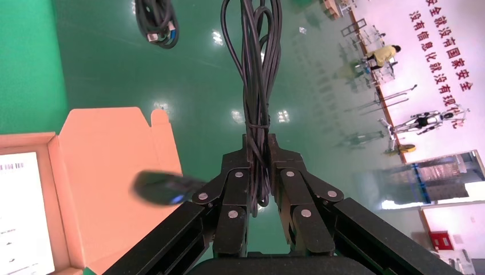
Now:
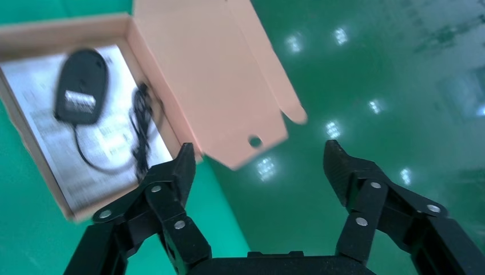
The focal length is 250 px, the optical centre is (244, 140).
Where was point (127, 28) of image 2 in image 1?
[50, 140]
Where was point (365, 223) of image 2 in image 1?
on the gripper
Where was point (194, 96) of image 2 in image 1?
[94, 210]
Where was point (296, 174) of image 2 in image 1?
out of view
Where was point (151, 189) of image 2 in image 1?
on the gripper
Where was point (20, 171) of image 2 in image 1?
out of view
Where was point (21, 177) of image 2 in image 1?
out of view
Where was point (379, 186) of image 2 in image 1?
on the gripper
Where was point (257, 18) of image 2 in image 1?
[175, 140]
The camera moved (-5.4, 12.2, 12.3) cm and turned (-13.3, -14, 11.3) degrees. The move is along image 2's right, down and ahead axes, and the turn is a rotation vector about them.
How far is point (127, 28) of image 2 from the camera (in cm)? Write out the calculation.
Match in image 1: (50, 140)
Lens distortion: small
Without the rotation = (50, 140) rotated by (13.3, 14, -11.3) degrees = (130, 113)
Disparity in y = 113 - 28 = 85 px
Pixels from centre = 113 - 140 = -27 px
Depth = (focal length * move down - pixels from centre * move ahead) / disparity = (250 * 12.2 - (-27) * 12.3) / 85 = (3050 - (-332.1)) / 85 = 3382.1 / 85 = 39.8 cm
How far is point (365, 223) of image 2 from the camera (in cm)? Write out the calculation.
Match in image 1: it moves with the camera, so can't triangulate
Depth ~ 8.6 cm
